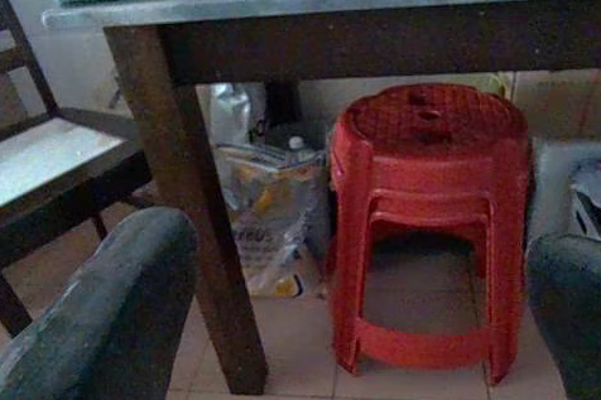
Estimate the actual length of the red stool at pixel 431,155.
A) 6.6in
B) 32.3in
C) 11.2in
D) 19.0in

D

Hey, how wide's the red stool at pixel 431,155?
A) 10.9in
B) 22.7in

A

